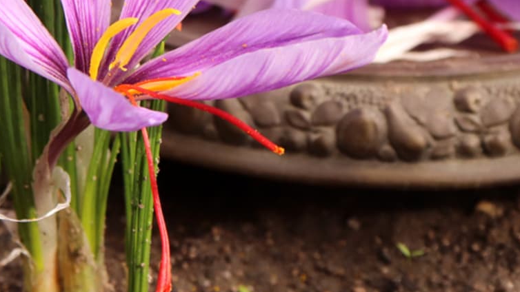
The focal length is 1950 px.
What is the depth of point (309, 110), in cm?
35.6
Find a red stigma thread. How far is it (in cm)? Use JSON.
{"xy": [161, 225], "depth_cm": 28.7}
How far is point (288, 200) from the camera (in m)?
0.391
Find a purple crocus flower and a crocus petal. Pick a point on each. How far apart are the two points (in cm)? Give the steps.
Purple crocus flower: pixel (144, 5), depth ~ 28.9 cm
Crocus petal: pixel (265, 54), depth ~ 27.3 cm
Difference across the image ~ 1.8 cm
Depth difference = 28.9 - 27.3 = 1.6 cm
Straight-line distance = sqrt(difference across the image**2 + depth difference**2) = sqrt(1.8**2 + 1.6**2) = 2.4 cm
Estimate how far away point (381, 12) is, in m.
0.379
